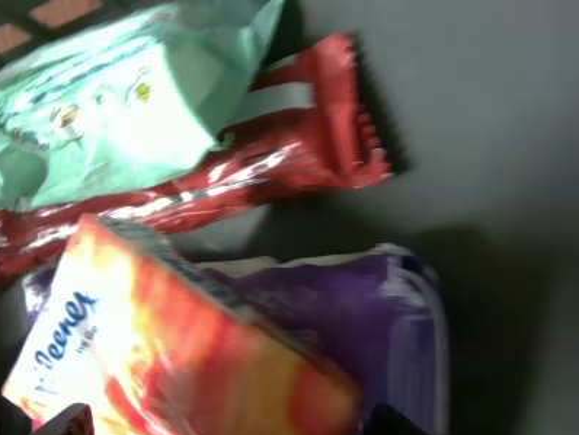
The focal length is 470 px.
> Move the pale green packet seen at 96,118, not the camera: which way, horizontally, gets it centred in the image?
right
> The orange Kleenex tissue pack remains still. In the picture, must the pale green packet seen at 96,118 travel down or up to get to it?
down
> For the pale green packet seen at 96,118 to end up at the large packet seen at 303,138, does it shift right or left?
right
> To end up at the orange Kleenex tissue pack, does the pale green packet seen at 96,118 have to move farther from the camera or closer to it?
closer
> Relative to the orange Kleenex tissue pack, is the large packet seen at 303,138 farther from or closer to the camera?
farther
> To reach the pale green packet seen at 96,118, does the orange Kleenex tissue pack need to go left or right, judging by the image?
left
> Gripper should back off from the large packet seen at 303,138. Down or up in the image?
down
